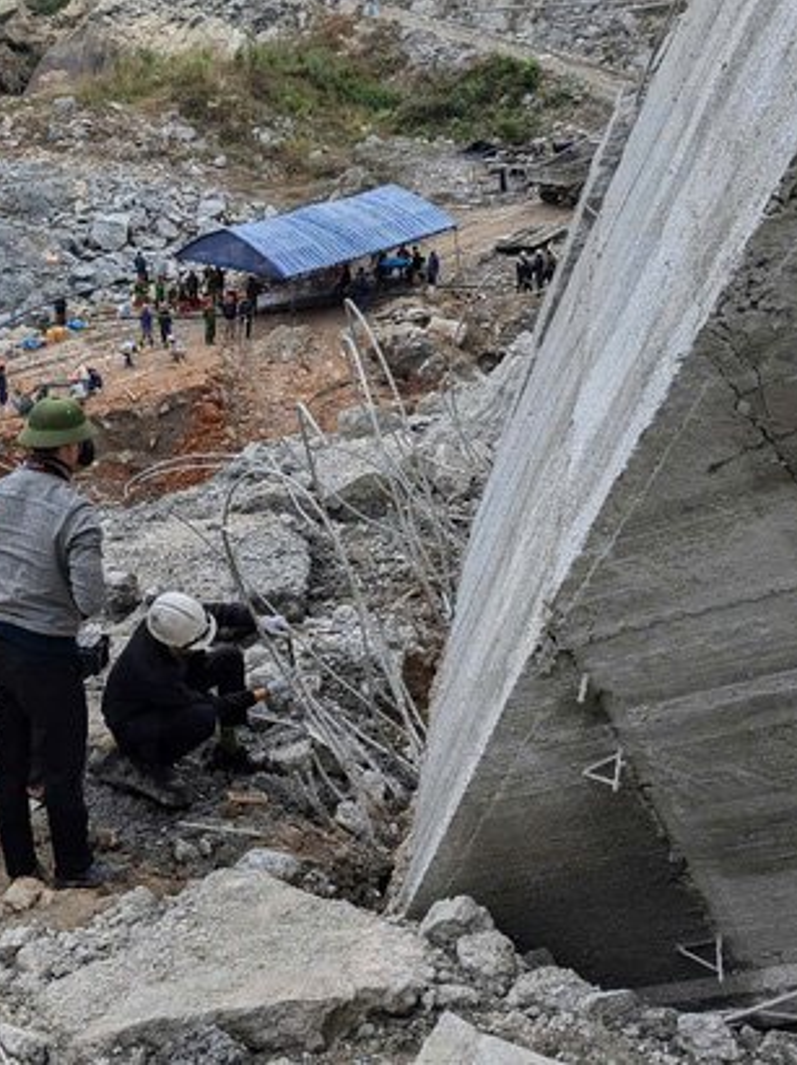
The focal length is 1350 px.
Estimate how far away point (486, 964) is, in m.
2.903
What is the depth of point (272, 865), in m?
3.653
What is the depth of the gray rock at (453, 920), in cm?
299.1
